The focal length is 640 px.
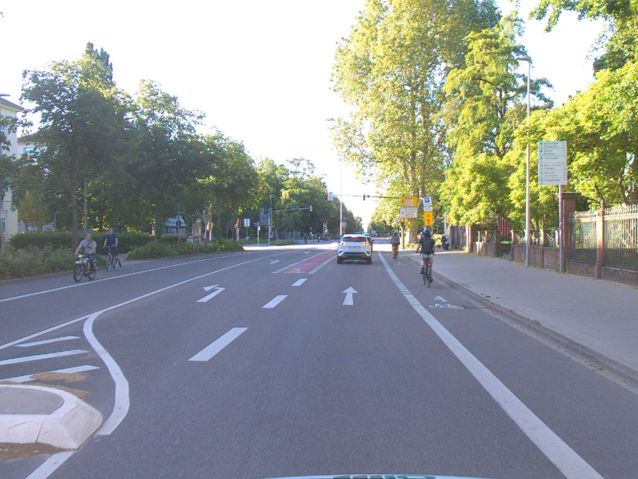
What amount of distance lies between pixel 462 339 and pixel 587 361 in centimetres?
211

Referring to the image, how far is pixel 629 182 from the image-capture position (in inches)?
1082

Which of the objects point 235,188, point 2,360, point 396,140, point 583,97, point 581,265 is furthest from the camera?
point 396,140

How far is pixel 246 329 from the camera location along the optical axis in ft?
35.0

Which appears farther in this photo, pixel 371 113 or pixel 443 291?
pixel 371 113

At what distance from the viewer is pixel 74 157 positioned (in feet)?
99.8

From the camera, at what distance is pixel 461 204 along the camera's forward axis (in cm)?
4361

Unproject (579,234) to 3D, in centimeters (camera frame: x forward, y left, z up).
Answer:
(2196, -905, 16)

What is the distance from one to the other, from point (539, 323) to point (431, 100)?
2174 inches

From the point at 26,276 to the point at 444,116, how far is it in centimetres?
4024

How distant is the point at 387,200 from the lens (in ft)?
240

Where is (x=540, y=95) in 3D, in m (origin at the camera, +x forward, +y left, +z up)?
(49.08, -17.13, 10.65)

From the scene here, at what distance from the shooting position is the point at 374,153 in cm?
6365

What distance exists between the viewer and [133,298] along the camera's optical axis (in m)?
15.7

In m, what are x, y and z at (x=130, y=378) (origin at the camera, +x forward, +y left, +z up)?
(7.03, 2.01, -1.42)

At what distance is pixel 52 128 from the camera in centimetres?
2860

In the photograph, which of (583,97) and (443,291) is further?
(583,97)

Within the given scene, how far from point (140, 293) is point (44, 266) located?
11.6 meters

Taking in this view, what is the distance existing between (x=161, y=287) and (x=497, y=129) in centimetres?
3716

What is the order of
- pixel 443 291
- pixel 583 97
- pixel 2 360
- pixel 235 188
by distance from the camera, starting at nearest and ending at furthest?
pixel 2 360, pixel 443 291, pixel 583 97, pixel 235 188

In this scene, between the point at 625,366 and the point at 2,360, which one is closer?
the point at 625,366

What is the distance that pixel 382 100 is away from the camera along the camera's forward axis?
61604 mm

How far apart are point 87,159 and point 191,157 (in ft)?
40.8
